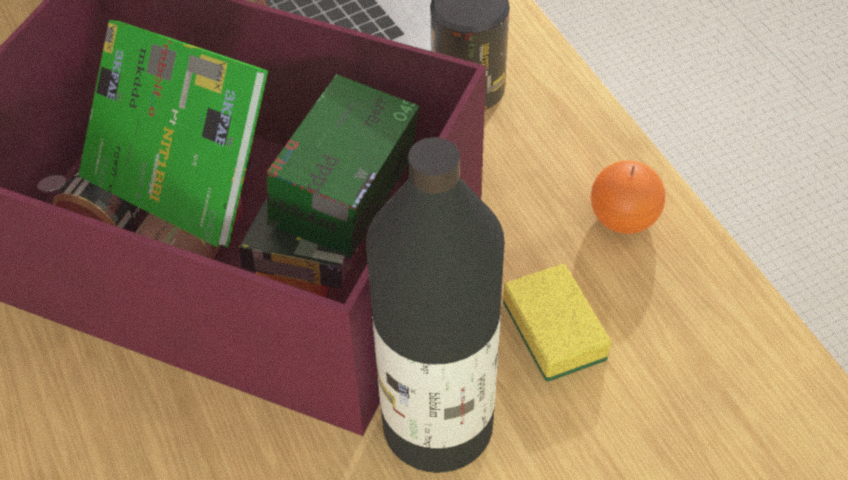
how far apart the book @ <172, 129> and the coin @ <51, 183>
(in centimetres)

17.1 centimeters

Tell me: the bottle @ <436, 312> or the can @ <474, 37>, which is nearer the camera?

the bottle

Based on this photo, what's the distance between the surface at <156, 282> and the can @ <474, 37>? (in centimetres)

38.0 centimeters

